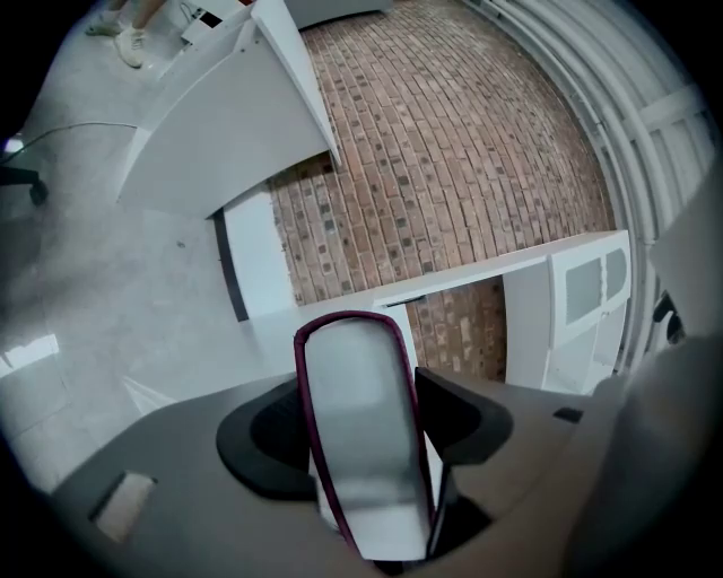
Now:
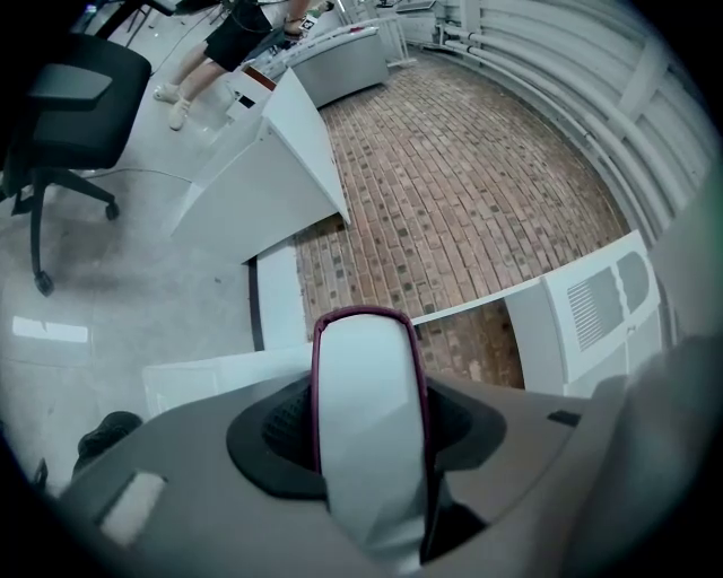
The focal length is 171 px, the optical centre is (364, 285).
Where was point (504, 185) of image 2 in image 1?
[512, 148]
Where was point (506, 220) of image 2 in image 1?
[510, 185]
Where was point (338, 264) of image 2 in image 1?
[326, 214]
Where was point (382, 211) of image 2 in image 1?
[379, 153]
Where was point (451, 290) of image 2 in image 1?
[450, 249]
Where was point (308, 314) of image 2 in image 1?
[294, 272]
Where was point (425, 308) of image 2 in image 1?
[423, 266]
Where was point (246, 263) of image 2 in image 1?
[211, 217]
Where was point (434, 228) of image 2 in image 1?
[438, 180]
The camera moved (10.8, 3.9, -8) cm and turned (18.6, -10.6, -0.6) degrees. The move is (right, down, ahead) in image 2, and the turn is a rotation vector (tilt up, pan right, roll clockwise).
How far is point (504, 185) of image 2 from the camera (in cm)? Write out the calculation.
Match in image 1: (512, 148)
Lens distortion: too large to triangulate
Estimated depth ≈ 66.5 cm
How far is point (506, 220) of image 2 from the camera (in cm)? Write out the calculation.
Match in image 1: (510, 185)
Lens distortion: too large to triangulate
Estimated depth ≈ 64.2 cm
